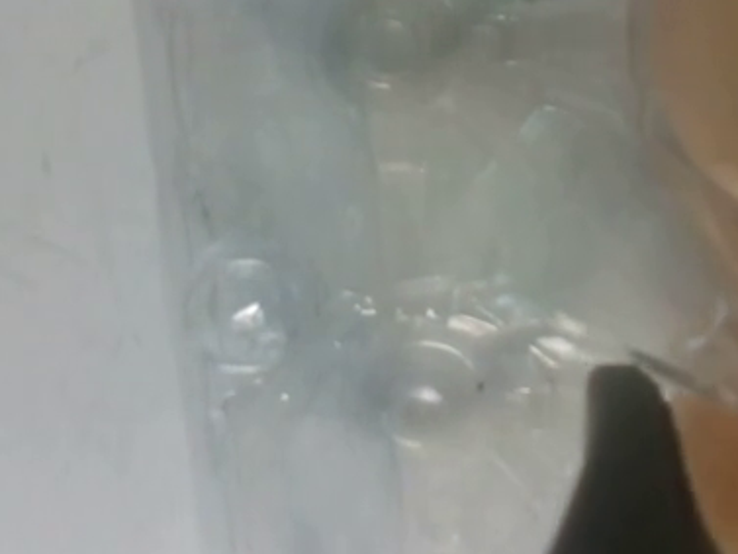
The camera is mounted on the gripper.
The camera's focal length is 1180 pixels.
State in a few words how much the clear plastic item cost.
Can't tell from the photo.

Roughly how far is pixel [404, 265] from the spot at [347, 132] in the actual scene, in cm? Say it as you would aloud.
two centimetres

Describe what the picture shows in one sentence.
A blurry close-up shows a clear, shiny plastic-looking item with round bumps on a pale surface, with a dark tapered shape at the lower right and orange-brown areas along the right edge.

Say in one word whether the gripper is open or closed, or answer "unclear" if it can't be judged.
Unclear

